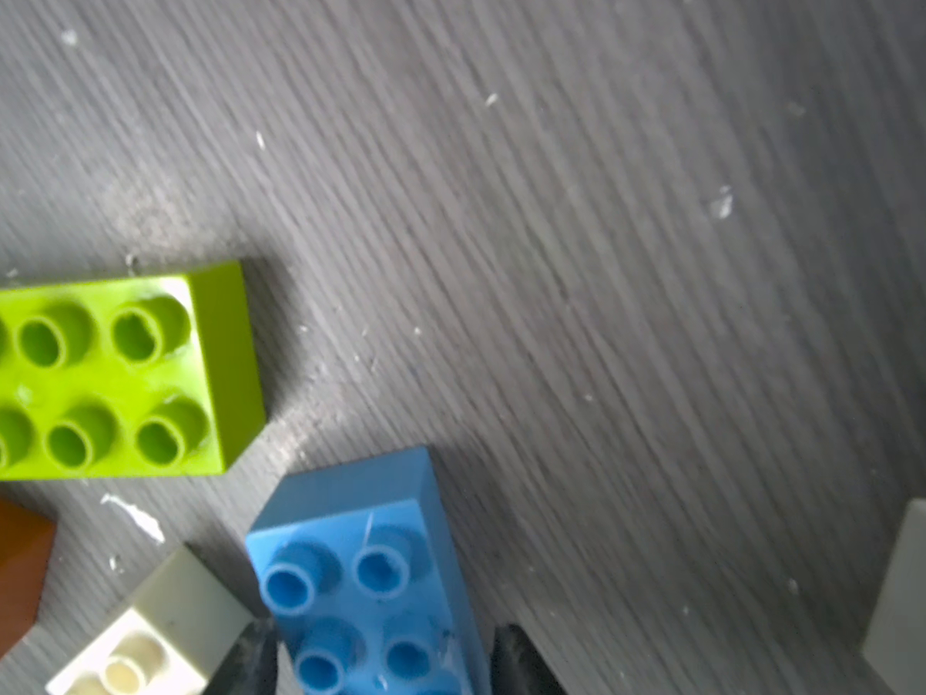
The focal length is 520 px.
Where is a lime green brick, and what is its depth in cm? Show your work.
Position in the image: (85, 377)
Edge pixels: (43, 286), (65, 477)
Span in the image = sqrt((65 - 43)^2 + (477 - 286)^2) = 192 px
Physical span: about 2.8 cm
Depth = focal length * physical span / span in the image = 520 * 2.8 / 192 = 7.6 cm
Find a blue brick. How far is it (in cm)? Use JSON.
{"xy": [352, 556], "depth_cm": 8.3}
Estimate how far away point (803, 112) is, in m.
0.08
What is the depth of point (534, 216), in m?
0.09
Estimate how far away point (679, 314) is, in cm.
8.6
